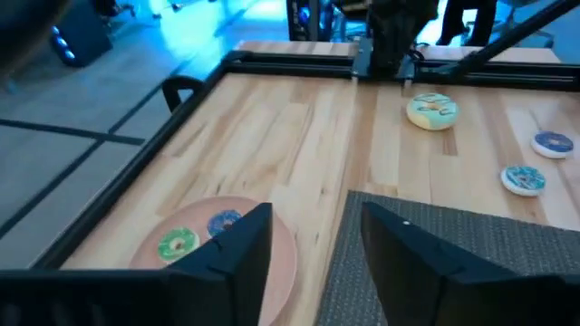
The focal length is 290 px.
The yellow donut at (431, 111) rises one inch from the tabletop.
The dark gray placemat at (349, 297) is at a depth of twelve inches.
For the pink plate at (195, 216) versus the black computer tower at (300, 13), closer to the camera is the pink plate.
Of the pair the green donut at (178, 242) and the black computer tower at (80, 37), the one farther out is the black computer tower.
